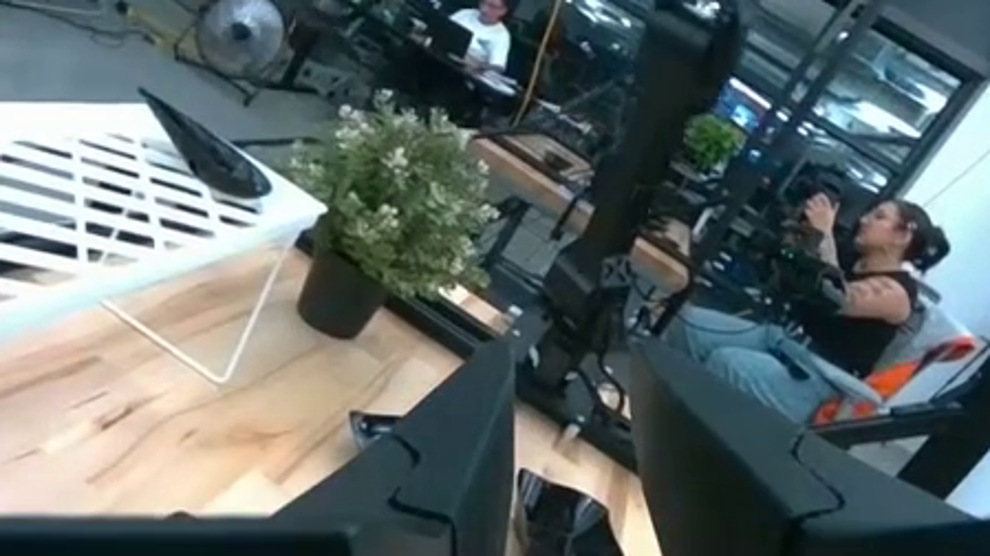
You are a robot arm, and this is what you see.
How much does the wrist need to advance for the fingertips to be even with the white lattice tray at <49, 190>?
About 0.254 m along the axis.
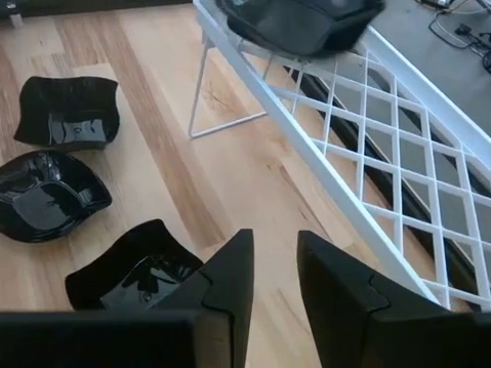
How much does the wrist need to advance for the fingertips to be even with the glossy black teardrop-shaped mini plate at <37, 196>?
About 0.159 m along the axis.
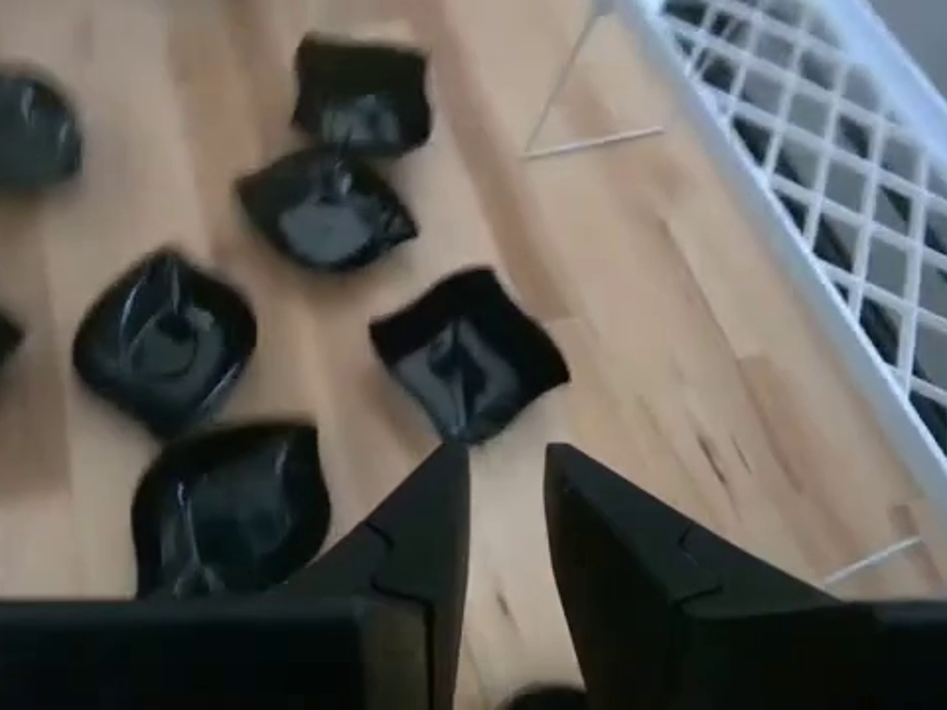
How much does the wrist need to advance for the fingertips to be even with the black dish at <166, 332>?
About 0.208 m along the axis.
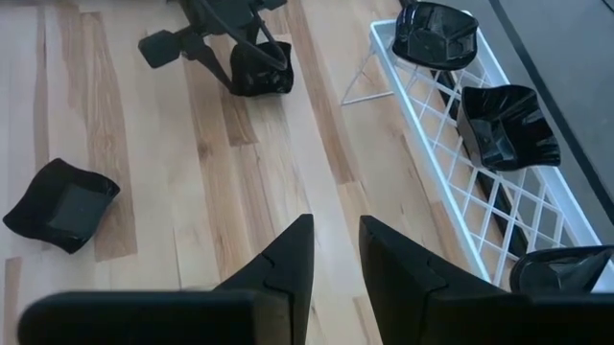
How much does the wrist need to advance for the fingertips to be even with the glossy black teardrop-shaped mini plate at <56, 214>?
About 0.205 m along the axis.
